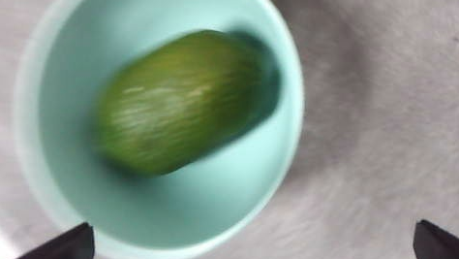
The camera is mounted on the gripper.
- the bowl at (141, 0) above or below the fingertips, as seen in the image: above
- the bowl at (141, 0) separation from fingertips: 12.7 centimeters
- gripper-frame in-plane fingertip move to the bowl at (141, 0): left by 5.1 centimeters, then up by 5.5 centimeters
